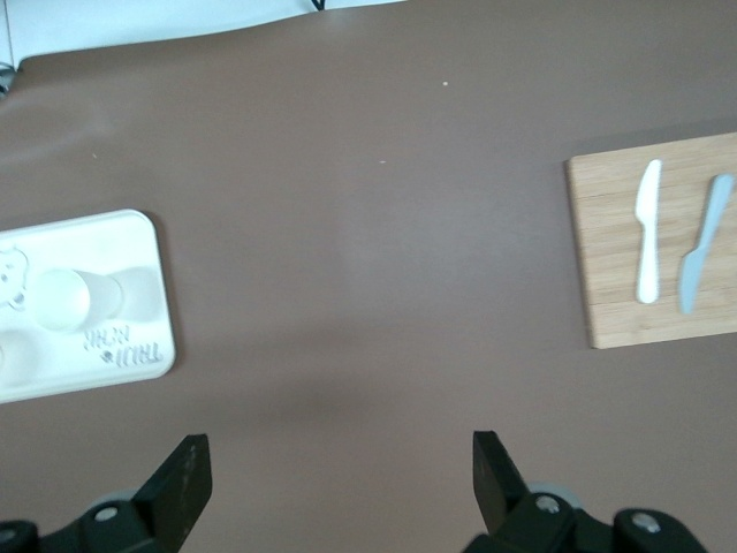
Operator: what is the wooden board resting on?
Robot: It's on the brown tabletop.
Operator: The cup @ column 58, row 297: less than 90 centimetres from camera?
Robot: yes
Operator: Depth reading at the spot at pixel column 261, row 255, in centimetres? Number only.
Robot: 57.6
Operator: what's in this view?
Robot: A brown tabletop with a white printed tray holding pale cup-like items on the left, a wooden board with two knives on the right, and black gripper jaws at the bottom.
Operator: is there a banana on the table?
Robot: No, there's no banana in view.
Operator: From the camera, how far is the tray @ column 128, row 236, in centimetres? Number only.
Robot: 58.2
